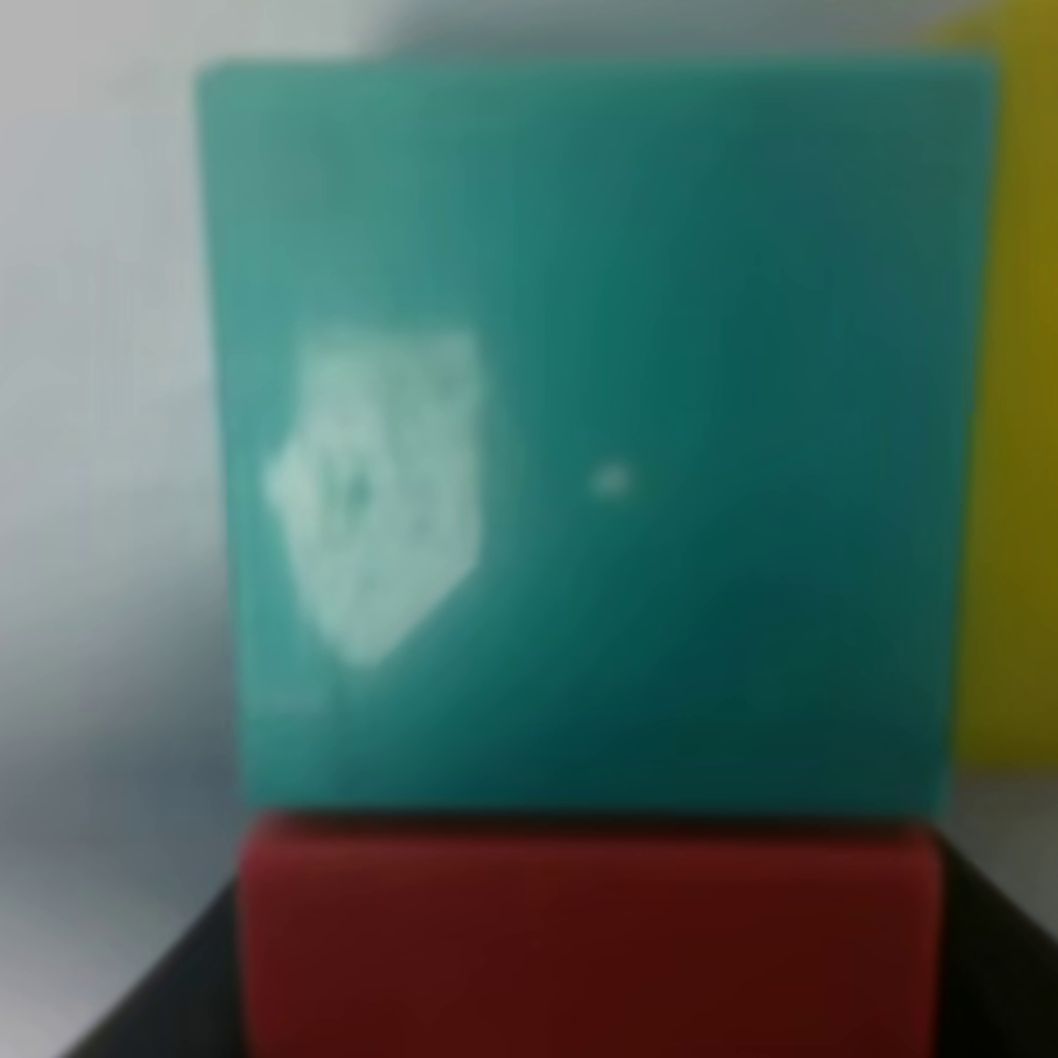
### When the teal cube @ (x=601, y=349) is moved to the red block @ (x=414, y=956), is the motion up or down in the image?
down

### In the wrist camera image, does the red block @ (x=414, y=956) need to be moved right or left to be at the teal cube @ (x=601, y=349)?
right

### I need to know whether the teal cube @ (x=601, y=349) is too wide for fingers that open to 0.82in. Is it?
Yes

